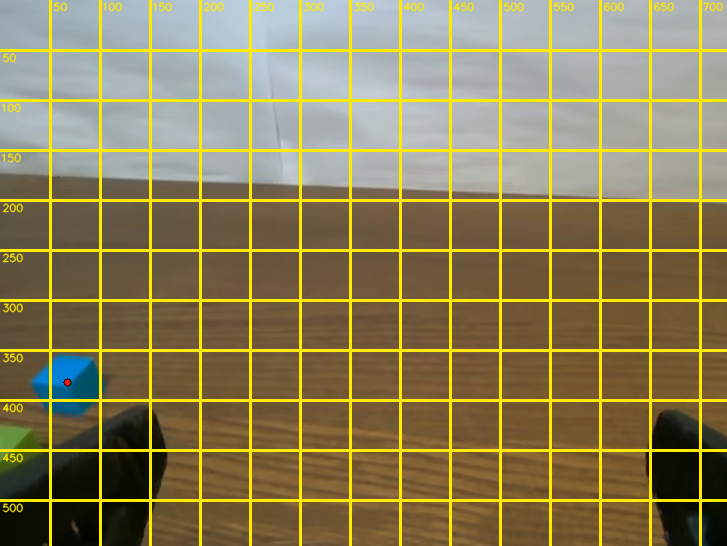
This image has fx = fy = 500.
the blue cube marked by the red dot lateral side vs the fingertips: left
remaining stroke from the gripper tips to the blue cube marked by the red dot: 0.172 m
